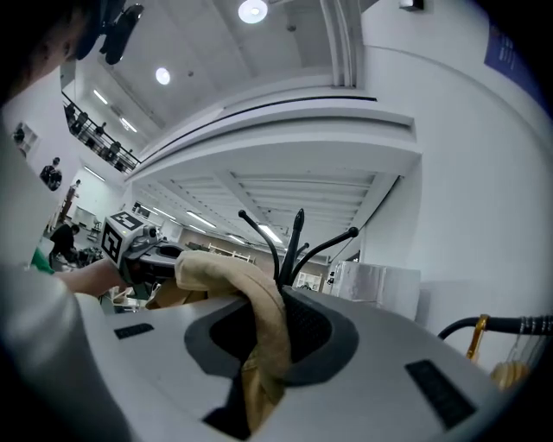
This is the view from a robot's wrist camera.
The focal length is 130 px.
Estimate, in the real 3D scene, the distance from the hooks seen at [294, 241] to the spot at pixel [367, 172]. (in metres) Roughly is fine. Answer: 1.3
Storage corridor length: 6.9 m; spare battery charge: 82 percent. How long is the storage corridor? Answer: The storage corridor is 6.9 m long.
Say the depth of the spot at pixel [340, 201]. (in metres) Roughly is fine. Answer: 1.7
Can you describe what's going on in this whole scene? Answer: A wide, fisheye view shows a large white indoor space with a high ceiling, bright lights and an upper level behind a railing. In front, a length of tan fabric hangs over a dark opening in a grey surface, next to some thin black prongs. A hand-held device with a black-and-white marker is on the left, and people can be seen in the background.
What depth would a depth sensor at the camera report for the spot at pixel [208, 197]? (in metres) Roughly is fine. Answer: 2.9
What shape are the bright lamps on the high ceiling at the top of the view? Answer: They look round, like glowing discs.
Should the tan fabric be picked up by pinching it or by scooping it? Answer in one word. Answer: Pinching
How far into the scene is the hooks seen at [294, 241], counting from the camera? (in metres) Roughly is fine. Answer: 0.4
